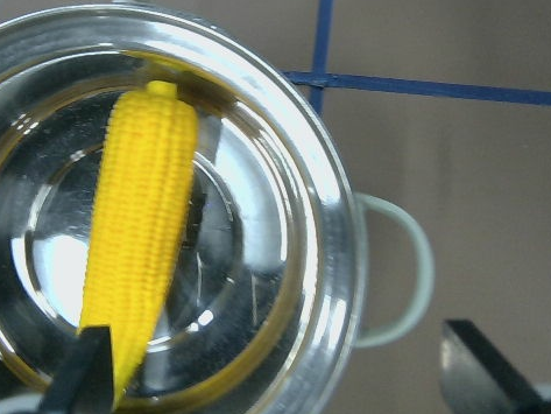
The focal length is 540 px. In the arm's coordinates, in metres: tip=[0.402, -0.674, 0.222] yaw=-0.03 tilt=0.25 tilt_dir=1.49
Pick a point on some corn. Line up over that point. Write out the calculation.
Corn: at (143, 188)
Where the gripper would land: (252, 275)
Error right in the picture ≈ -0.057 m
Error up in the picture ≈ 0.051 m
Picture right, in the arm's axes = (cos(yaw), sin(yaw)) = (cos(-0.03), sin(-0.03)) = (1.000, -0.030)
Picture up, in the arm's axes = (-sin(yaw), cos(yaw)) = (0.030, 1.000)
Move = error right · picture right + error up · picture up = -0.057 · (1.000, -0.030) + 0.051 · (0.030, 1.000) = (-0.055, 0.053) m
Target = tip + move = (0.402, -0.674) + (-0.055, 0.053) = (0.347, -0.621) m
Length of the move = √((-0.055)² + 0.053²) = 0.076 m
Already lined up (within 0.02 m)? 0.076 ≥ 0.02, so no
